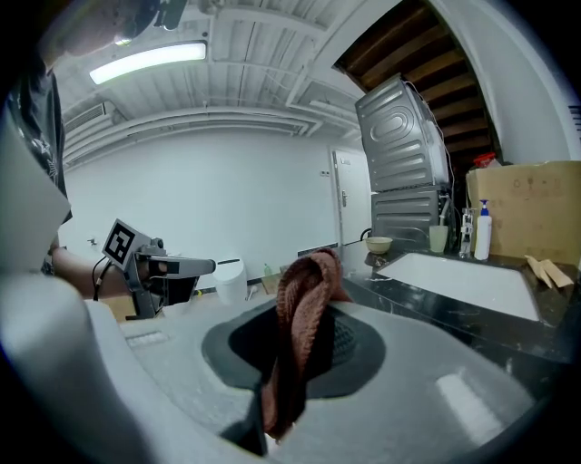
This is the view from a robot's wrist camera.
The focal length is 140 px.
What's the camera's distance to the bowl seen at 379,244, in m?
0.5 m or so.
What distance is there between pixel 256,274 and the bowl seen at 379,244, in m?
About 2.0 m, straight-line.
How far away does pixel 221,229 sit from the point where this was shot, in m?
Pixel 221,229 sits about 1.9 m away.
